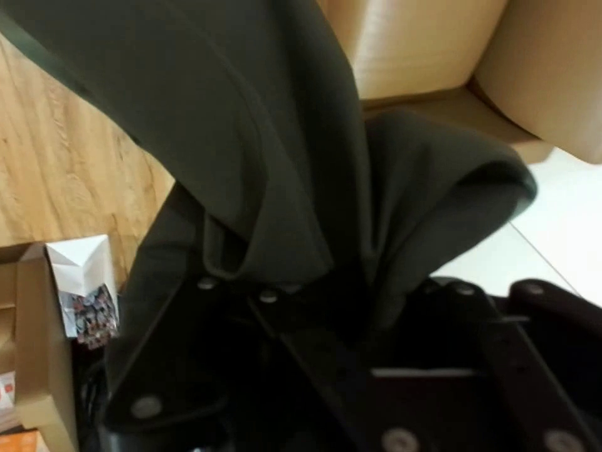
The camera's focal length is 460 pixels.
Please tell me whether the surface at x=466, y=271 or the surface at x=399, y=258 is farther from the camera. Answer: The surface at x=466, y=271 is further away.
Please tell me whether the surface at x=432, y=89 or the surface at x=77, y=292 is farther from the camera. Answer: The surface at x=77, y=292 is further away.
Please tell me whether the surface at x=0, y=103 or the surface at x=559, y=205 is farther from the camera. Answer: The surface at x=559, y=205 is further away.
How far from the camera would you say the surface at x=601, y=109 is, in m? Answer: Maybe 1.29 m.
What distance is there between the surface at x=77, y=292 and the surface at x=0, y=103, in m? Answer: approx 0.75 m
